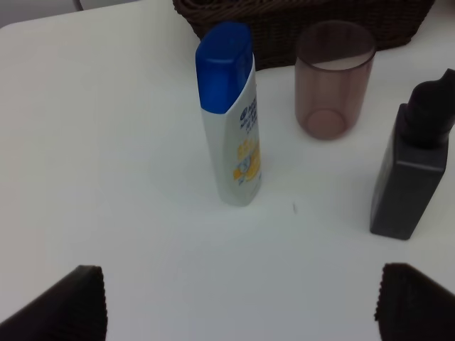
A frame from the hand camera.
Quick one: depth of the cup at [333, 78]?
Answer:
Relative to the camera, the cup at [333, 78] sits at a depth of 37.6 cm.
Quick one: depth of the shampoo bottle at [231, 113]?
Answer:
Relative to the camera, the shampoo bottle at [231, 113] sits at a depth of 31.9 cm.
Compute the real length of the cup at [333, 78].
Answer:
The estimate for the length of the cup at [333, 78] is 11.6 cm.
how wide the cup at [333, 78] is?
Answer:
The cup at [333, 78] measures 6.8 cm across.
